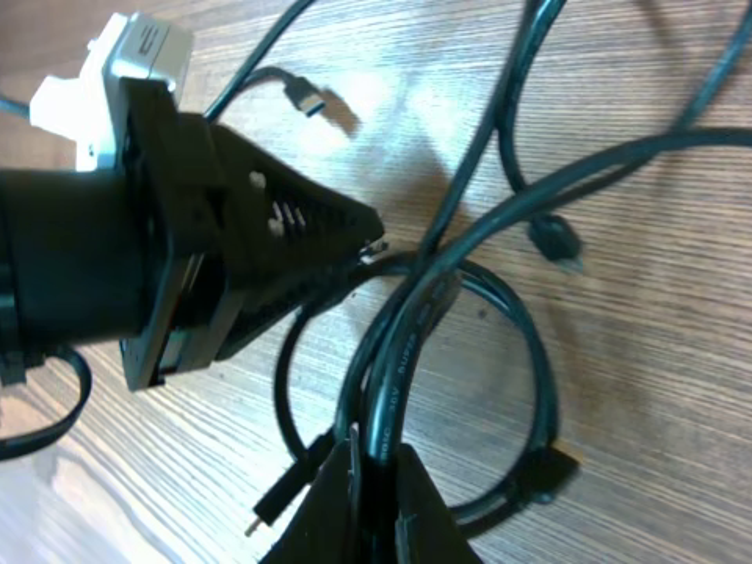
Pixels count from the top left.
If only the gripper can move, must it move right to line up with the black plug at (555, 237)? Return a boolean.
True
Is the Euclidean distance from the gripper fingertips to the small plug at (304, 94) greater than 60 centimeters? Return a boolean.
False
To get the small plug at (304, 94) onto the black plug at (555, 237), is the required image direction down or up?
down
